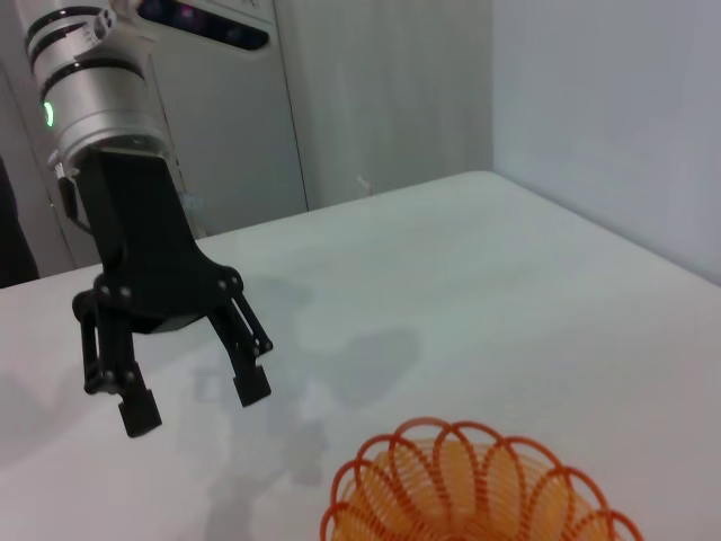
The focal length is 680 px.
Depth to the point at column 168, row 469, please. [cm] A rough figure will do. 44 centimeters.
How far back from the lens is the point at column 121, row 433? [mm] Roughly 476 millimeters.
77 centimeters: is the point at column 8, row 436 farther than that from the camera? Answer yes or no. No
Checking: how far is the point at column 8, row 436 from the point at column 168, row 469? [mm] Around 130 millimeters.
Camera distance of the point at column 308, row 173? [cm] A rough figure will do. It's roughly 204 centimeters from the lens.
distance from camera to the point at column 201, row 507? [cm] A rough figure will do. Roughly 41 centimeters from the viewpoint.
